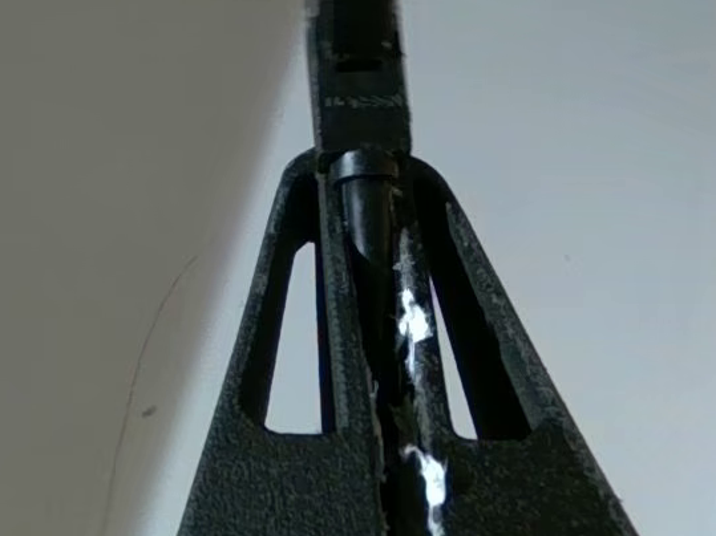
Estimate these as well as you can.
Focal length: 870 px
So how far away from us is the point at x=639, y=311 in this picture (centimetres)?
Approx. 50.1 cm.
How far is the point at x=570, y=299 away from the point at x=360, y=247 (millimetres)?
Approx. 407 mm.
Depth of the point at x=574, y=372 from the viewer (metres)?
Approx. 0.484 m.
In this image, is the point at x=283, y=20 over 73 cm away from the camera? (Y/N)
N.
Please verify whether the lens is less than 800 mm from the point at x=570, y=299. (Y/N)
Y.
